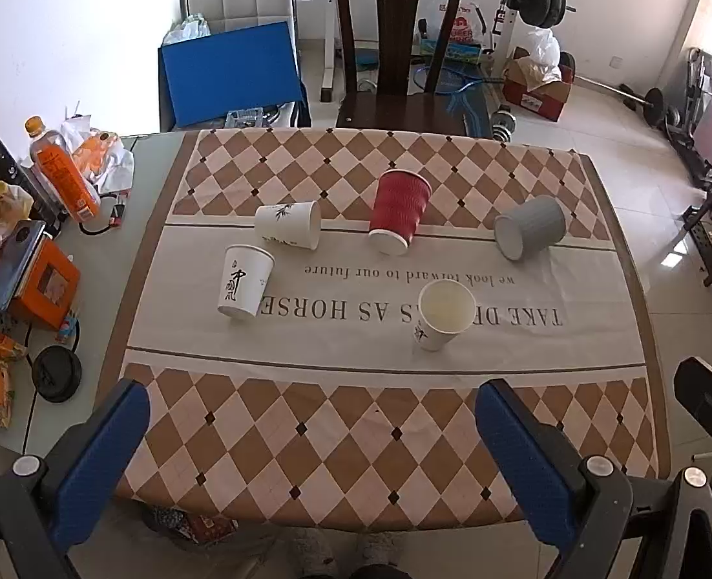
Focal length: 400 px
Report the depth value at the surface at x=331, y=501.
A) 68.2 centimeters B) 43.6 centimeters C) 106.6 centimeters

B) 43.6 centimeters

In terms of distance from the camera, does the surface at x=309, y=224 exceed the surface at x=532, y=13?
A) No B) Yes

A) No

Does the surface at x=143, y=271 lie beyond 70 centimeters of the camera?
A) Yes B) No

B) No

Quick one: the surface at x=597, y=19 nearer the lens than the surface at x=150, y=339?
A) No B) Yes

A) No

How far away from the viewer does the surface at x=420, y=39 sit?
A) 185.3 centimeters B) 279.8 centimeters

A) 185.3 centimeters

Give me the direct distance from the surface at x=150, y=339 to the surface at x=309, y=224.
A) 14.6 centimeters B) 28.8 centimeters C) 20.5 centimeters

B) 28.8 centimeters

